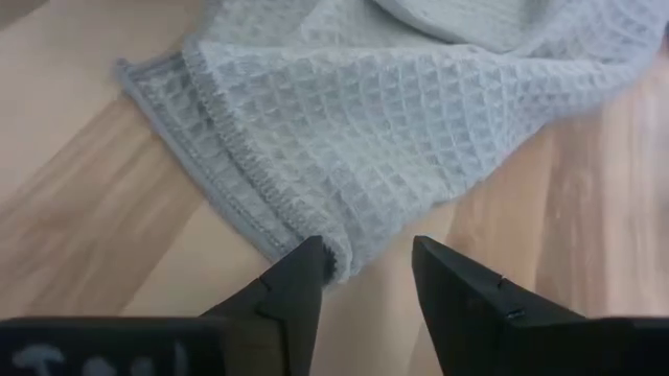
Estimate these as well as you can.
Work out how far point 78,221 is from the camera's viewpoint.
101 mm from the camera.
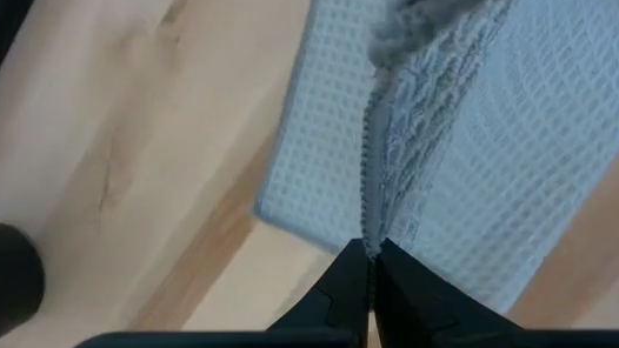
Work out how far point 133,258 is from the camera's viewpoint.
274 mm from the camera.
